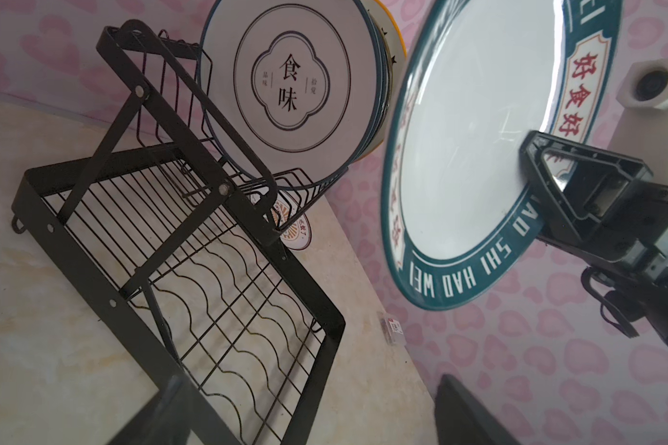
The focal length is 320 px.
For the fingertips to be even with the dish rack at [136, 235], the arm must advance 322 millimetres.
For the fingertips to be even with the plate at [292, 47], the arm must advance 290 millimetres.
To aim the arm at the plate at [292, 47], jog it 14 millimetres to the left and 80 millimetres up.
To line up with the dish rack, the gripper must shift left.
